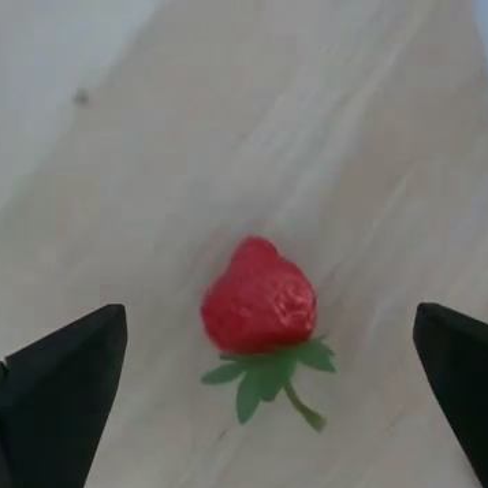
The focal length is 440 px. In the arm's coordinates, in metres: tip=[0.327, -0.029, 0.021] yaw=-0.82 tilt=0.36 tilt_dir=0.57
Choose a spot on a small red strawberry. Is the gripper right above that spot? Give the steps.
Small red strawberry: at (260, 300)
Spot straight below the gripper: (272, 323)
Gap right in the image ≈ -0.003 m
Gap up in the image ≈ 0.006 m
Image right, in the arm's axes = (cos(yaw), sin(yaw)) = (cos(-0.82), sin(-0.82)) = (0.682, -0.731)
Image up, in the arm's axes = (-sin(yaw), cos(yaw)) = (0.731, 0.682)
Move = gap right × image right + gap up × image up = -0.003 × (0.682, -0.731) + 0.006 × (0.731, 0.682) = (0.002, 0.006) m
Target = tip + move = (0.327, -0.029) + (0.002, 0.006) = (0.329, -0.023) m
Distance to move = √(0.002² + 0.006²) = 0.006 m
Lined up (within 0.02 m)? 0.006 < 0.02, so yes
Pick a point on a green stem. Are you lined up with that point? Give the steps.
Green stem: at (310, 416)
Spot straight below the gripper: (272, 323)
Gap right in the image ≈ 0.016 m
Gap up in the image ≈ -0.034 m
Image right, in the arm's axes = (cos(yaw), sin(yaw)) = (cos(-0.82), sin(-0.82)) = (0.682, -0.731)
Image up, in the arm's axes = (-sin(yaw), cos(yaw)) = (0.731, 0.682)
Move = gap right × image right + gap up × image up = 0.016 × (0.682, -0.731) + (-0.034) × (0.731, 0.682) = (-0.014, -0.035) m
Target = tip + move = (0.327, -0.029) + (-0.014, -0.035) = (0.313, -0.064) m
Distance to move = √((-0.014)² + (-0.035)²) = 0.038 m
Lined up (within 0.02 m)? 0.038 ≥ 0.02, so no
